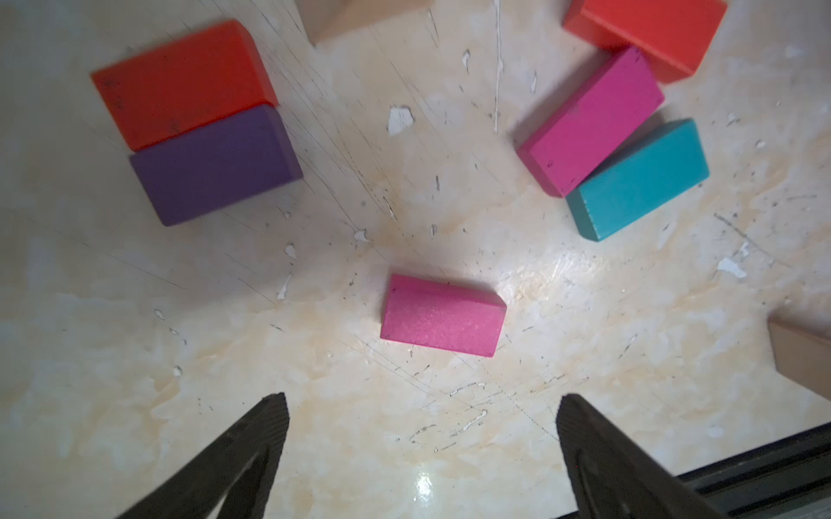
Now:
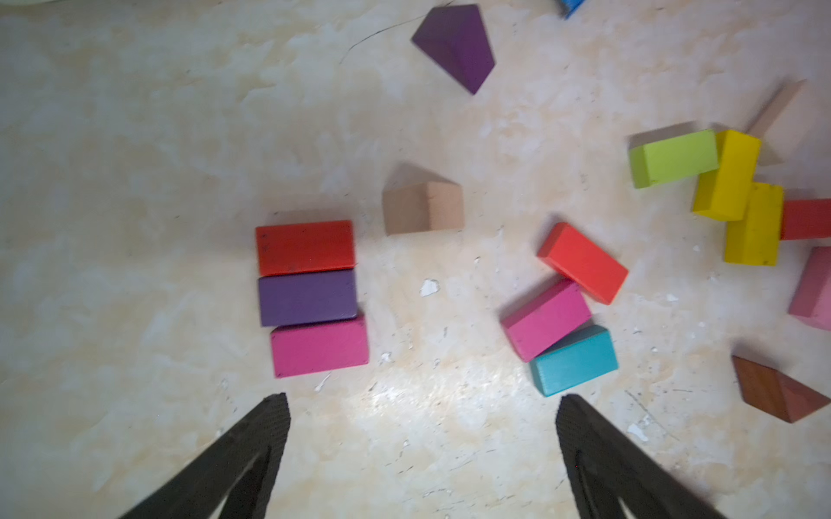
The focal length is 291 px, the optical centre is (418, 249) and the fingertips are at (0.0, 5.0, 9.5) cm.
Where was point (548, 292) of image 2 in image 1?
[588, 81]
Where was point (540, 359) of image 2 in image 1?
[586, 187]
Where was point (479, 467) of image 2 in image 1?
[516, 350]
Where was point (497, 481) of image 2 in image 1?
[542, 362]
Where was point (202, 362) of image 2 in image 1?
[119, 293]
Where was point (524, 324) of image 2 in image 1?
[554, 137]
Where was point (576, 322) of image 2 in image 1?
[640, 116]
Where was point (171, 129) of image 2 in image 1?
out of view
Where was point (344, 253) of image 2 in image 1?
[244, 79]
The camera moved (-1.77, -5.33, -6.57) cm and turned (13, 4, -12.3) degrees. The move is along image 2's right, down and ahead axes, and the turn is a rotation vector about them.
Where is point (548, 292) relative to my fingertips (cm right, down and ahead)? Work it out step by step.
Match in image 1: (588, 81)
Lens distortion: small, but non-square pixels can throw off triangulation
Depth by eye: about 21.9 cm
Right of the camera = (x - centre x) * depth / focal length = (548 - 418) * 21.9 / 291 = 9.8 cm
Down from the camera = (y - centre y) * depth / focal length = (292 - 249) * 21.9 / 291 = 3.2 cm
Offset = (right, down, depth) - fingertips = (9.8, 3.2, 21.9) - (0.0, 5.0, 9.5) = (9.8, -1.8, 12.4) cm
If I closed now, would that point be between the fingertips? no
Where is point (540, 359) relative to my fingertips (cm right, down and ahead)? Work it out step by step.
Match in image 1: (586, 187)
Lens distortion: small, but non-square pixels can throw off triangulation
Depth by eye: about 20.9 cm
Right of the camera: about 8.8 cm
Down from the camera: about 7.4 cm
Offset = (right, down, depth) - fingertips = (8.8, 7.4, 20.9) - (0.0, 5.0, 9.5) = (8.8, 2.4, 11.4) cm
If I closed now, would that point be between the fingertips? no
